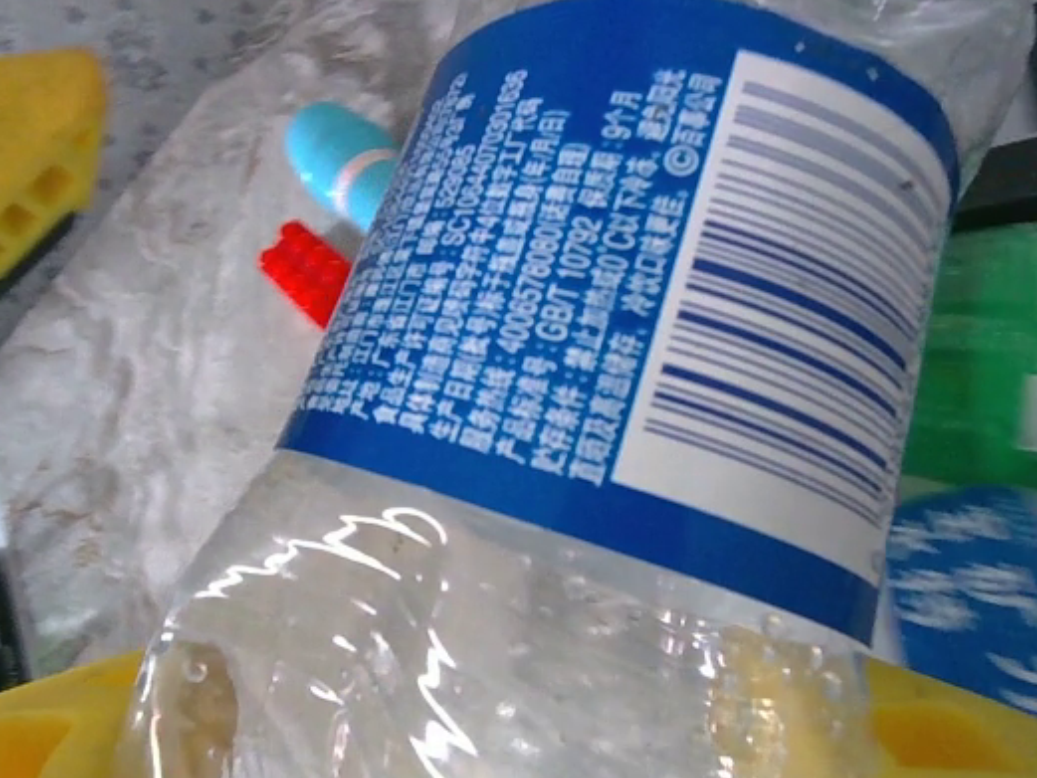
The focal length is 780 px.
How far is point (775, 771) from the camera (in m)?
0.06
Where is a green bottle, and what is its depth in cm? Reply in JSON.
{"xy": [1006, 381], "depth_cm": 15.4}
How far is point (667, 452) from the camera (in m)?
0.07
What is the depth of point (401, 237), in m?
0.08
